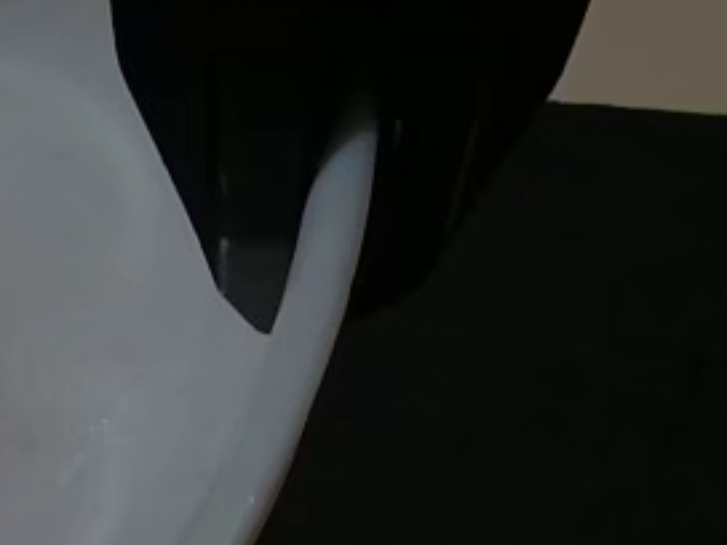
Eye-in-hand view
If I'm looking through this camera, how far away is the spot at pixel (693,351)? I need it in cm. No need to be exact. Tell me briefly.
The distance between the lens and the spot at pixel (693,351) is 47 cm.
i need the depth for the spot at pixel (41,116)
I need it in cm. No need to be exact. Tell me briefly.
The spot at pixel (41,116) has a depth from the camera of 15 cm.
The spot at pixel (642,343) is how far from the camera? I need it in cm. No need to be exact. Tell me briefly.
Relative to the camera, the spot at pixel (642,343) sits at a depth of 48 cm.
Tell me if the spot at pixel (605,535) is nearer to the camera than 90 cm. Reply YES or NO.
YES
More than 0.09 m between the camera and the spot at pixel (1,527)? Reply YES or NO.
YES
